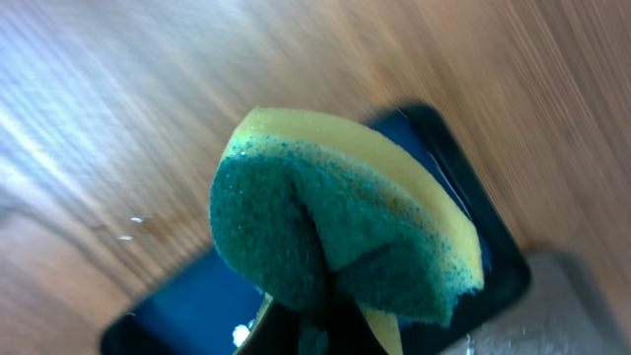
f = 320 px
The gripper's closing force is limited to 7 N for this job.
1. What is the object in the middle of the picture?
It is a two-coloured sponge.
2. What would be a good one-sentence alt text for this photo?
A bent green and yellow sponge is seen close up above a blue object with a dark rim on a wooden surface.
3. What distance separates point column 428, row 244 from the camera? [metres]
Roughly 0.070 m from the viewpoint.
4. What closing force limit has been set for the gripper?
7 N
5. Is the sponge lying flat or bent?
Bent
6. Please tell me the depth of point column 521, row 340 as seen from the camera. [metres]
The depth is 0.308 m.
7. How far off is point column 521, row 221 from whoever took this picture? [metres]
Approximately 0.269 m.
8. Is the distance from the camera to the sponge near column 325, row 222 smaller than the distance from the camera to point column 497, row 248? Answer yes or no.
Yes
